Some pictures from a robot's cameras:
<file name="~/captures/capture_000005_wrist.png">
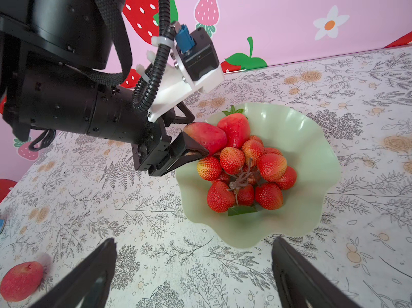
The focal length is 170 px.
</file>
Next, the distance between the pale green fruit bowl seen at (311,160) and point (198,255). Roughly 0.215 m.
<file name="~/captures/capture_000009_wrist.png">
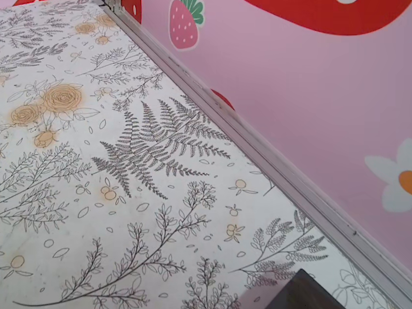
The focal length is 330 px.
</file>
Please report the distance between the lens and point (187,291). Roughly 0.225 m.
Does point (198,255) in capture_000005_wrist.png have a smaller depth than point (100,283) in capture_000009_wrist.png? Nope.
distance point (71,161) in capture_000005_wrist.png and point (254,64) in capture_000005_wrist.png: Roughly 0.621 m.
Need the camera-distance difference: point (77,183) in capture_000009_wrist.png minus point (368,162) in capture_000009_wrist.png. Roughly -0.053 m.
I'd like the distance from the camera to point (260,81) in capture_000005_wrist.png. Roughly 0.449 m.
